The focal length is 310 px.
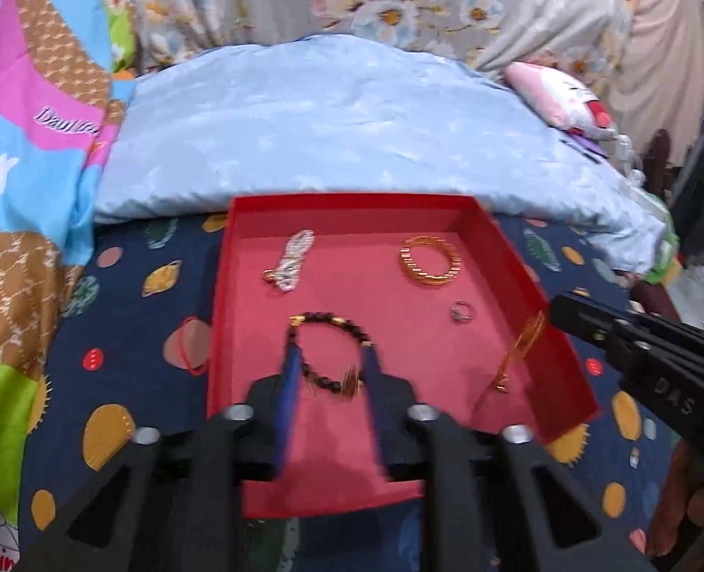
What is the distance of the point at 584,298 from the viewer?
0.139 meters

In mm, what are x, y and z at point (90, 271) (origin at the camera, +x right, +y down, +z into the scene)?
(-267, -11, 239)

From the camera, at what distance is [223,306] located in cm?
19.1

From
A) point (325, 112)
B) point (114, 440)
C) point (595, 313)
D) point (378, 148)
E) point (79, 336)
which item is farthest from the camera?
point (325, 112)

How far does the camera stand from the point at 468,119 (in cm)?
54.4

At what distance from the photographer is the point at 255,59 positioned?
65.6cm

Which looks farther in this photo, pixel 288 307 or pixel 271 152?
pixel 271 152

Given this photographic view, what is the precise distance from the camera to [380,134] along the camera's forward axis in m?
0.402

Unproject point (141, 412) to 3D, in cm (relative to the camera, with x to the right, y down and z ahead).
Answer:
(-14.2, 9.0, 16.7)

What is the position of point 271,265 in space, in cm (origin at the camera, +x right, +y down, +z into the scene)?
(-7.1, -1.8, 26.7)

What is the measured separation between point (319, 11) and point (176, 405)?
1.061 meters

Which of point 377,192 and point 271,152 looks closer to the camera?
point 377,192

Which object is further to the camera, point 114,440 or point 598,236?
point 598,236

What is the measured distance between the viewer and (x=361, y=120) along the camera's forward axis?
0.428 m

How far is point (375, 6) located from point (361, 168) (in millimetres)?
827

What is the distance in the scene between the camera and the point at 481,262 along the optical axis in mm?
296

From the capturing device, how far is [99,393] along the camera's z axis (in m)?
0.166

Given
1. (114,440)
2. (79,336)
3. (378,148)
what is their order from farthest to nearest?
(378,148) > (79,336) > (114,440)

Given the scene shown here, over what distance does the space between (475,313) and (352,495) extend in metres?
0.182

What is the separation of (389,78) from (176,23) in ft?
2.292

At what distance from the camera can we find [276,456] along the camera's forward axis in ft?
0.208

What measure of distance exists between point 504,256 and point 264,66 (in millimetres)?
734

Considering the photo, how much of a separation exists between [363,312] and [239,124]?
0.316 metres
